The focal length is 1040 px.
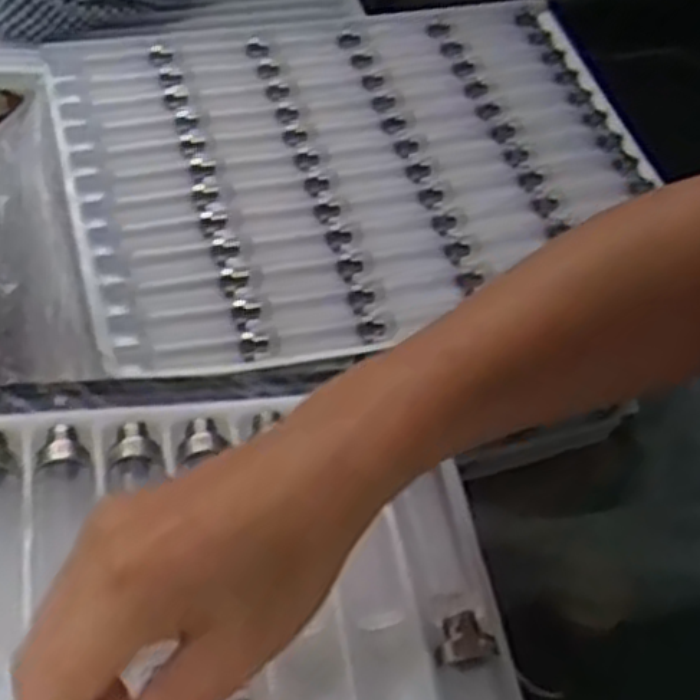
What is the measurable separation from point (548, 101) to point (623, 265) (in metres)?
0.54

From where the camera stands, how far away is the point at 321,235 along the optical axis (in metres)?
0.76

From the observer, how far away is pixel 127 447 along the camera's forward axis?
38.9cm

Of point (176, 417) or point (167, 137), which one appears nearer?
point (176, 417)

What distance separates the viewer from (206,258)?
0.73 metres

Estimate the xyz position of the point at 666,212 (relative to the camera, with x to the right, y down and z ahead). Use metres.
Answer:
(0.114, -0.050, 0.387)

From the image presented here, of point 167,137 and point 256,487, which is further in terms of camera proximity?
point 167,137

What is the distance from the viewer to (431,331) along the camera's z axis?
34.1 centimetres

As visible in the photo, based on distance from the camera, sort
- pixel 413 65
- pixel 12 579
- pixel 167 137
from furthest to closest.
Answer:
pixel 413 65
pixel 167 137
pixel 12 579

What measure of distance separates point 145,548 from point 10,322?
19.83 inches

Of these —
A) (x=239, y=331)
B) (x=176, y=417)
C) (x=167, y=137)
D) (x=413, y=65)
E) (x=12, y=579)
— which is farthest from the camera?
(x=413, y=65)

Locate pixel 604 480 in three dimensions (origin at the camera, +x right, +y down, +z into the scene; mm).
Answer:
(205, 105, 877)

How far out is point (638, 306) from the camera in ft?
1.18

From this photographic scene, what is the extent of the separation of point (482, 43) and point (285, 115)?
0.20 meters

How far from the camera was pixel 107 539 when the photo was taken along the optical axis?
28.0 cm

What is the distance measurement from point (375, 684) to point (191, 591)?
121mm

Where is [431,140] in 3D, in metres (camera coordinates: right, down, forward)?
(0.065, -0.167, 0.824)

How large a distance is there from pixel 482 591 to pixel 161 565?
15.8 centimetres

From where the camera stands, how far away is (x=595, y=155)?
84.2cm

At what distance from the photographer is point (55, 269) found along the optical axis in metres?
0.74

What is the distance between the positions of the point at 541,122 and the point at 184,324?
1.170 ft

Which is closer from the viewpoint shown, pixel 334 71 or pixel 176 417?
pixel 176 417

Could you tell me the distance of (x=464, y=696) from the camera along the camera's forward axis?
0.38 meters
